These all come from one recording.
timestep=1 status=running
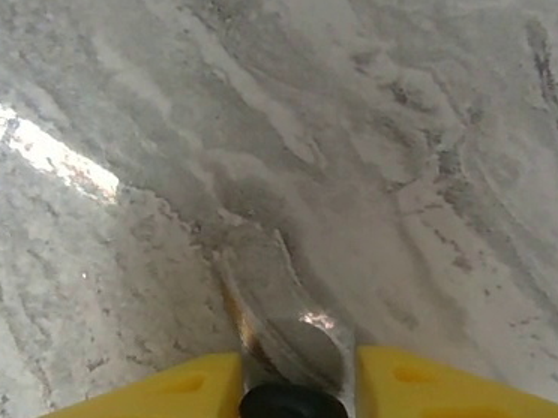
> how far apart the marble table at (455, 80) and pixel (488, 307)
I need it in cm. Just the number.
3.6
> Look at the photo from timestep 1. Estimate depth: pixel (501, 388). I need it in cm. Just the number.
7.7
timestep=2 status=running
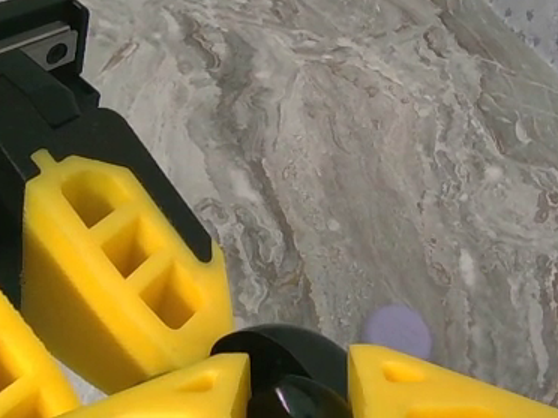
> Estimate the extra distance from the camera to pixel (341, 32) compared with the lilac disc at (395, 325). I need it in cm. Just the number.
19.8
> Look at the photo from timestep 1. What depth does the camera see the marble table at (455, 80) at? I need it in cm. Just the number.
7.5
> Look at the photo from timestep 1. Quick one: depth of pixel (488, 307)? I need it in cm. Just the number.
9.0
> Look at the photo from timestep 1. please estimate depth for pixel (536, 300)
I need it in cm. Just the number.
8.9
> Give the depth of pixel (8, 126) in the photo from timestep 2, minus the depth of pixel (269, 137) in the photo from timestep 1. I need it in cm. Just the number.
3.1
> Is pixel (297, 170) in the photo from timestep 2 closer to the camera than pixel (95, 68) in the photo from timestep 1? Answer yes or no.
no
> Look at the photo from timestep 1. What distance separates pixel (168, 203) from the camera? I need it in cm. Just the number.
8.3
